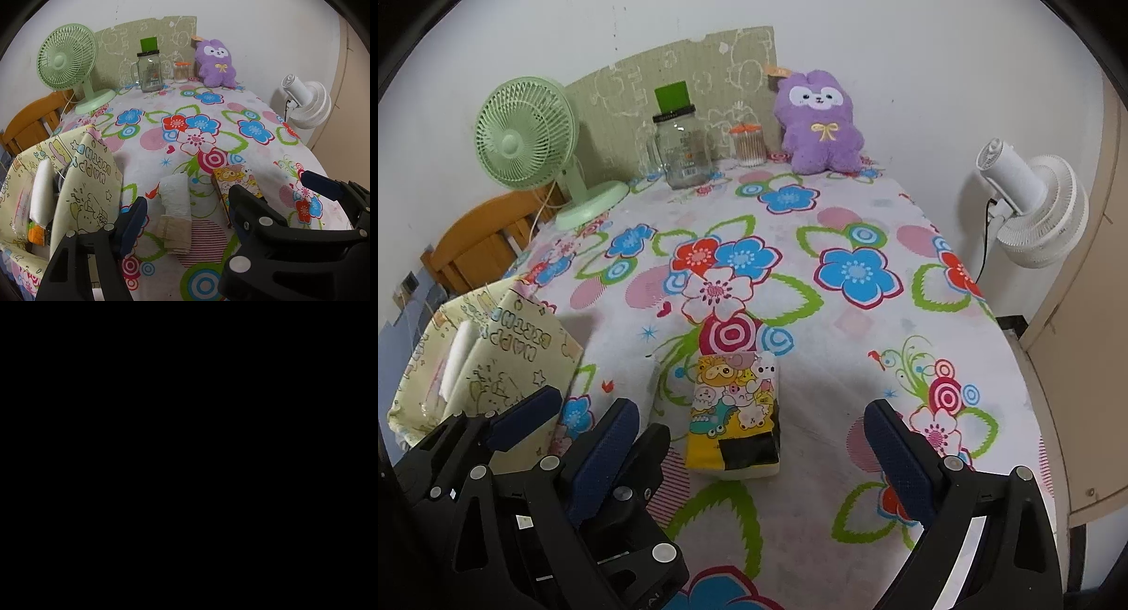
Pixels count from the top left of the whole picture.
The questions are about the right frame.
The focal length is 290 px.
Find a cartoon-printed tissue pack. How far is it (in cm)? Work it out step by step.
Location: (737, 413)
Endpoints: (691, 415), (778, 415)
Size in pixels = 778 − 691 = 87 px
Actual size ≈ 4.9 cm
Depth = focal length × actual size / size in pixels = 290 × 4.9 / 87 = 16.3 cm
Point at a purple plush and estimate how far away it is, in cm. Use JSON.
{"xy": [819, 127], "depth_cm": 36.7}
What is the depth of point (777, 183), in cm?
40.1
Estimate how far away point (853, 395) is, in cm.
17.4
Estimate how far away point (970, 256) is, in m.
0.67
